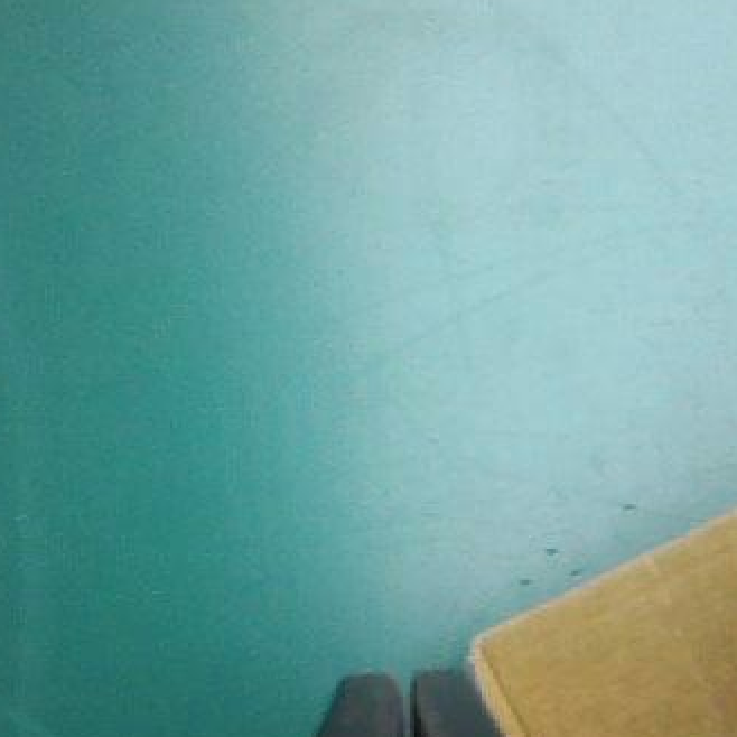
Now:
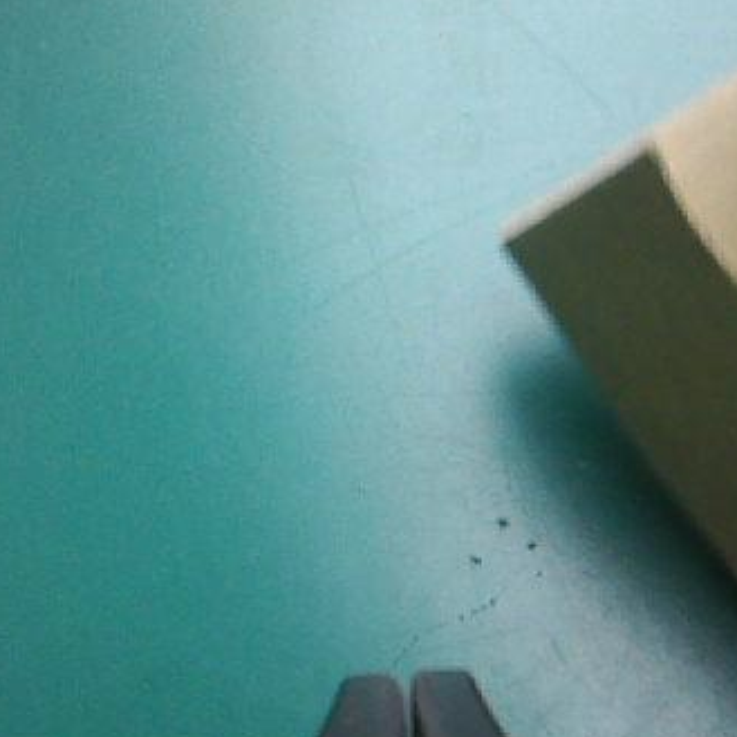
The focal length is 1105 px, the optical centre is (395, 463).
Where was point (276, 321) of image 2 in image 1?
[362, 357]
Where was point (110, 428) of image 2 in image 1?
[207, 442]
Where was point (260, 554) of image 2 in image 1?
[335, 566]
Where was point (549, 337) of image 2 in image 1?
[607, 388]
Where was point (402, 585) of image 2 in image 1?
[459, 605]
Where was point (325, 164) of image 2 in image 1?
[416, 217]
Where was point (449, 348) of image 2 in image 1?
[516, 394]
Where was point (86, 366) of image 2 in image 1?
[188, 383]
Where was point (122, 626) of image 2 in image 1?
[208, 620]
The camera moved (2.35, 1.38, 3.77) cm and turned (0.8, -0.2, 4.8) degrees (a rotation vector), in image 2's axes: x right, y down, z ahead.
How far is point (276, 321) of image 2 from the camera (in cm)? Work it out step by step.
Match in image 1: (362, 357)
Lens distortion: small
Corrected for the turn = (362, 357) rotated by (-0.8, 0.2, -4.8) degrees = (358, 376)
Parallax in x = 358 - 276 = 82 px
Pixels from centre = 358 - 395 = -37 px
Depth = (focal length * move right - pixels from centre * move ahead) / parallax = (1105 * 2.35 - (-37) * 3.77) / 82 = (2596.75 - (-139.49)) / 82 = 2736.24 / 82 = 33.4 cm
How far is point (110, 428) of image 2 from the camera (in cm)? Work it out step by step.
Match in image 1: (207, 442)
Lens distortion: small
Corrected for the turn = (207, 442) rotated by (-0.8, 0.2, -4.8) degrees = (211, 473)
Parallax in x = 211 - 110 = 101 px
Pixels from centre = 211 - 395 = -184 px
Depth = (focal length * move right - pixels from centre * move ahead) / parallax = (1105 * 2.35 - (-184) * 3.77) / 101 = (2596.75 - (-693.68)) / 101 = 3290.43 / 101 = 32.6 cm
